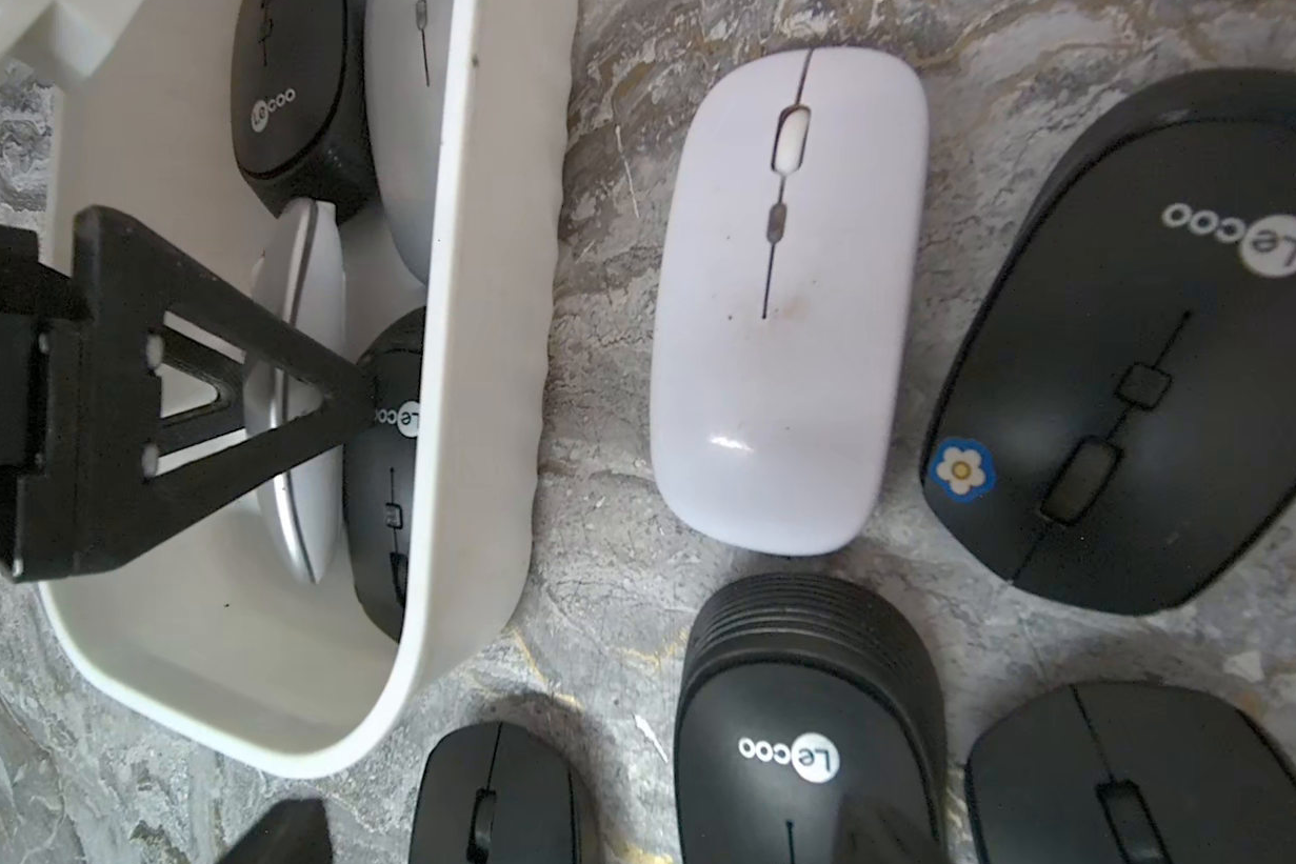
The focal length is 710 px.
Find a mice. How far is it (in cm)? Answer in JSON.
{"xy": [792, 237], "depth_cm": 15.7}
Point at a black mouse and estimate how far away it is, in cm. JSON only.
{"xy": [1192, 320], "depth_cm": 12.1}
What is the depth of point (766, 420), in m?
0.162
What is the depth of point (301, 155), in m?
0.219
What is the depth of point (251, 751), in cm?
17.7
